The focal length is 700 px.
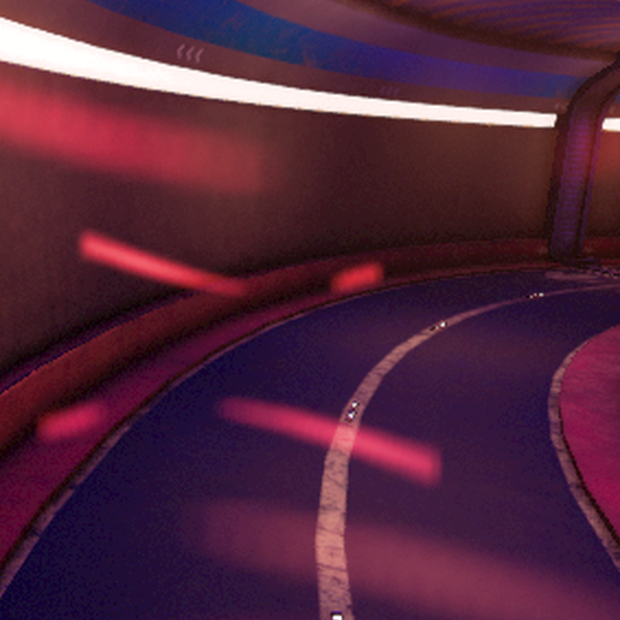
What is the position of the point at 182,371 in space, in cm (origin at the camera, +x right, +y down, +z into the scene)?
(-364, 176, 1941)

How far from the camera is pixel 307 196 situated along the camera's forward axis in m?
30.9

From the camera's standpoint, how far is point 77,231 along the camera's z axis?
17.3 meters

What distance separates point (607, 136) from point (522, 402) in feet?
102

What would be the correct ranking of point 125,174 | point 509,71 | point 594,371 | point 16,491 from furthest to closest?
1. point 509,71
2. point 594,371
3. point 125,174
4. point 16,491

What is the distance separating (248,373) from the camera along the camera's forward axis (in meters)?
19.9

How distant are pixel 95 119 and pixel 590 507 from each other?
47.1ft

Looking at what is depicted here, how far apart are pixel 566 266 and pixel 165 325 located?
2855 centimetres

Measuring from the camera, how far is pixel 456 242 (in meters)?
40.5

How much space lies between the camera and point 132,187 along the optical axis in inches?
786

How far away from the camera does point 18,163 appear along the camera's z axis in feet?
47.7

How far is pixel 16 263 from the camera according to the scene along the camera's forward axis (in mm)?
14735

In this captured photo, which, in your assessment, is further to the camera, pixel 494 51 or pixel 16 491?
pixel 494 51

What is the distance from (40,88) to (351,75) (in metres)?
18.3

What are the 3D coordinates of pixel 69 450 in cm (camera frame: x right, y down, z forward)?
(-499, 290, 1386)

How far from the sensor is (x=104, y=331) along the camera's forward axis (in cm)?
1811

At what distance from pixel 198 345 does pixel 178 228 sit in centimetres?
399

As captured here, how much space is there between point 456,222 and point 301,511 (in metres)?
30.1

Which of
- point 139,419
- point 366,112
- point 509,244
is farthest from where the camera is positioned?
point 509,244

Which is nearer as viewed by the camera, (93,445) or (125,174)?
(93,445)

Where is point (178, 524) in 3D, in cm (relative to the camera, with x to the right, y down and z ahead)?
(-229, 370, 1171)

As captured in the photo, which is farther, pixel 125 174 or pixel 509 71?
pixel 509 71

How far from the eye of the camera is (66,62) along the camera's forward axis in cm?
1679
